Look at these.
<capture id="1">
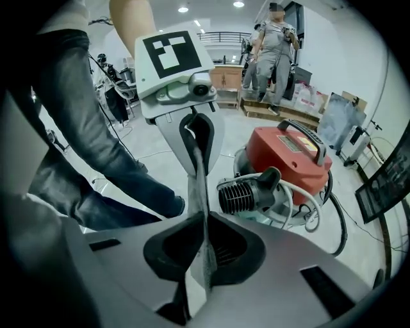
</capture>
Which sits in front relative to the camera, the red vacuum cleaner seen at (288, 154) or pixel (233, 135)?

the red vacuum cleaner seen at (288, 154)

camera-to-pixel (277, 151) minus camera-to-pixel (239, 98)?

-137.1 cm

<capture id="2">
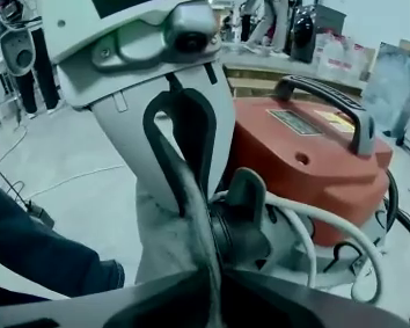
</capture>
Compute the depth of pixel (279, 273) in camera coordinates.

13.4 cm

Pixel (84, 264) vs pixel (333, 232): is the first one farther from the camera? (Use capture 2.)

yes

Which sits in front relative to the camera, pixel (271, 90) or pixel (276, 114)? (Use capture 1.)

pixel (276, 114)

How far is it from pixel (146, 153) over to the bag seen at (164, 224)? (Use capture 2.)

5.9 cm

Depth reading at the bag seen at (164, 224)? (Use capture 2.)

13.3 cm

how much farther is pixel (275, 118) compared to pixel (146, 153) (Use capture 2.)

6.3 cm

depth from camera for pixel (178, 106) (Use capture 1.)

11.3 cm

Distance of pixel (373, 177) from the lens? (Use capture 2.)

11.9 cm

